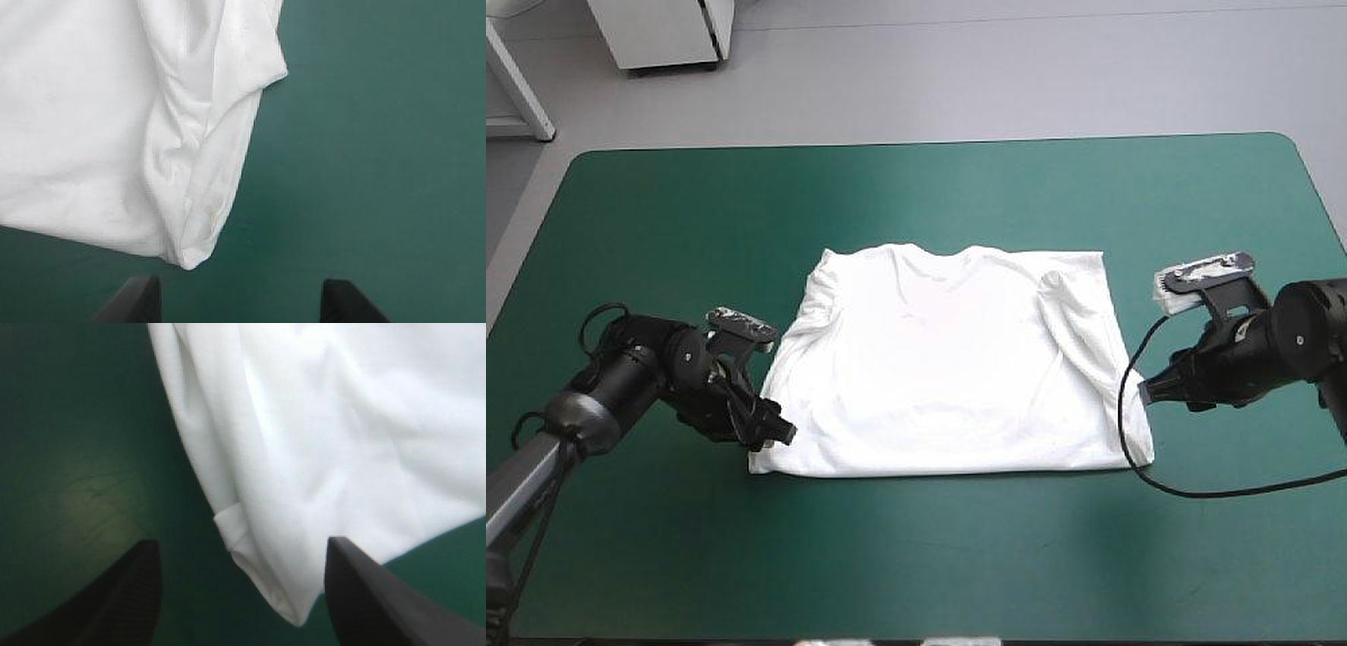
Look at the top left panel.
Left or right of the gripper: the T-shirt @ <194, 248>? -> Left.
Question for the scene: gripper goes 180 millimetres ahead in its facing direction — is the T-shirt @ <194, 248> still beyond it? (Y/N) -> N.
